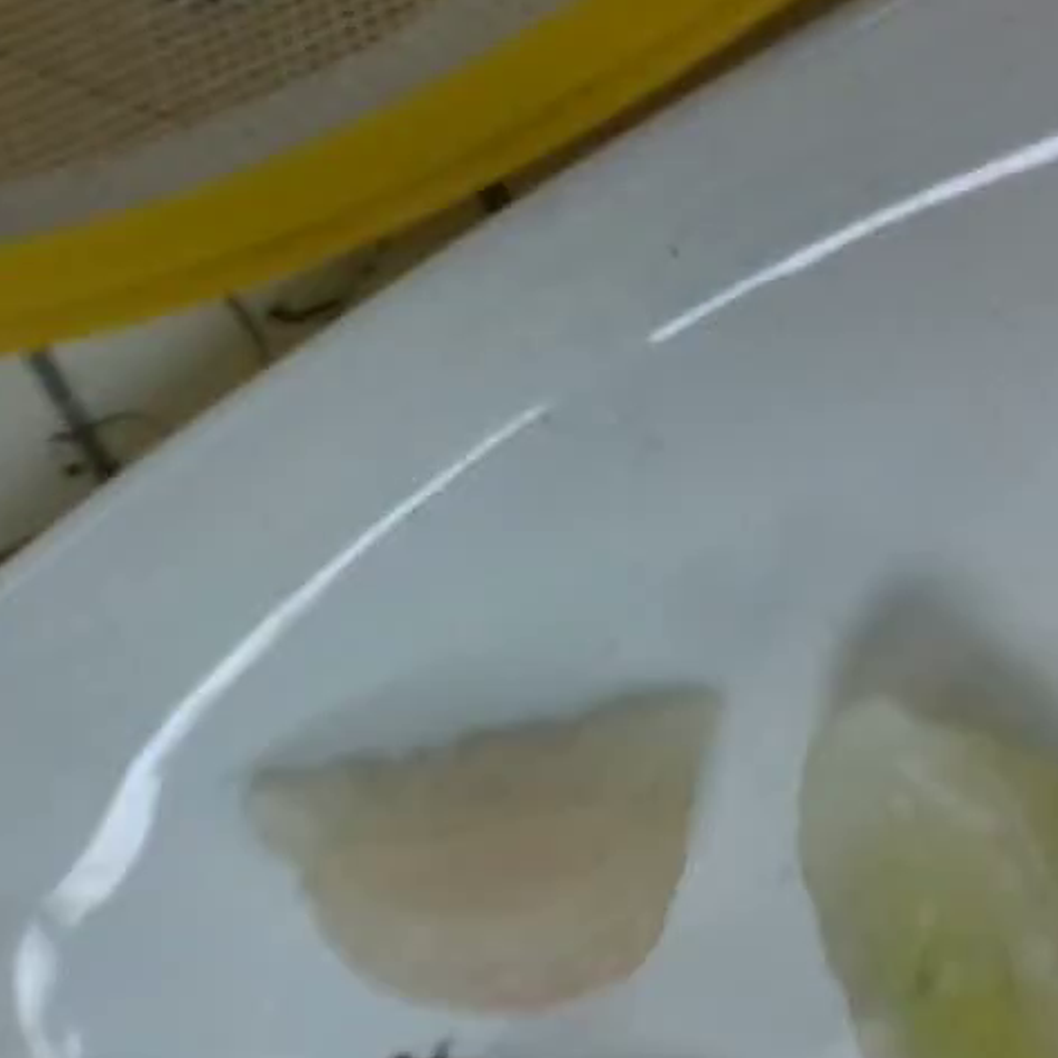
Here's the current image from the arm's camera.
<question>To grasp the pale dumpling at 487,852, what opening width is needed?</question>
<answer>It measures about 39 mm.</answer>
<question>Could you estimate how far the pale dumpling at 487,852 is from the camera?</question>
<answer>202 mm.</answer>
